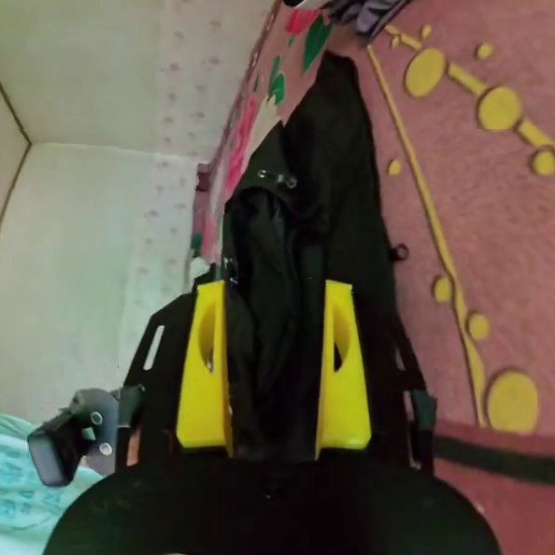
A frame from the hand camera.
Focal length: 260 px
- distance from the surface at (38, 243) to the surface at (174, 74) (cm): 158
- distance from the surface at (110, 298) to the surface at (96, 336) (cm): 32
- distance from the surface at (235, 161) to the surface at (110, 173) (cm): 136
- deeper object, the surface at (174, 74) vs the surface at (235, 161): surface at (174, 74)
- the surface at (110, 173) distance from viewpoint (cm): 174
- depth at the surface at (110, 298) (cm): 174
